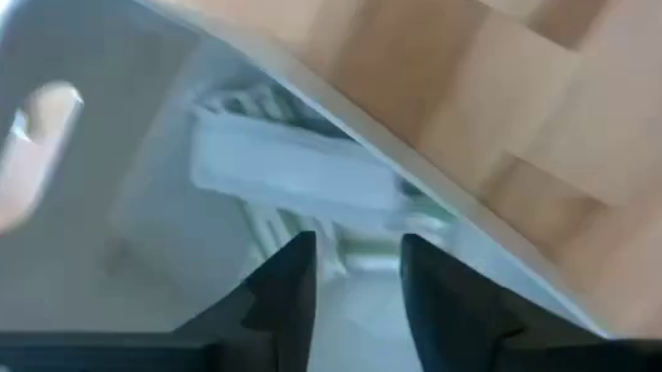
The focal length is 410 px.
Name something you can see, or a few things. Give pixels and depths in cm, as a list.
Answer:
- pale green-white strip (288, 171): 16.2 cm

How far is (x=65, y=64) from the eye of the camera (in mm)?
104

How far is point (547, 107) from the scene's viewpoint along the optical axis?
0.146 metres

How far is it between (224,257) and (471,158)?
0.382 feet

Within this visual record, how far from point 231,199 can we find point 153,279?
58 mm

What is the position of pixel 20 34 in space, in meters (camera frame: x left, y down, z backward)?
(0.068, -0.033, -0.087)

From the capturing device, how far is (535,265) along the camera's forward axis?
0.511 feet

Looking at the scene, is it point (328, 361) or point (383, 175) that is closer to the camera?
point (383, 175)

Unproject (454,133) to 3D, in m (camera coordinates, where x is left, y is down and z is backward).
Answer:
(-0.047, -0.020, -0.155)

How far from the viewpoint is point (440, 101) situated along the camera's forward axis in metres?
0.151

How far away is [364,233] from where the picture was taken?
0.555 ft

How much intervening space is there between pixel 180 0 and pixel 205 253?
108 mm

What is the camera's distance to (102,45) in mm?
112

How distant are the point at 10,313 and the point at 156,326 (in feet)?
0.176

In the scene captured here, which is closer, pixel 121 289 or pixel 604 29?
pixel 604 29

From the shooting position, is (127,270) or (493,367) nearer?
(493,367)

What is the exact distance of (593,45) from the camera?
136 millimetres

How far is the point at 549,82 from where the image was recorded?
0.468 feet
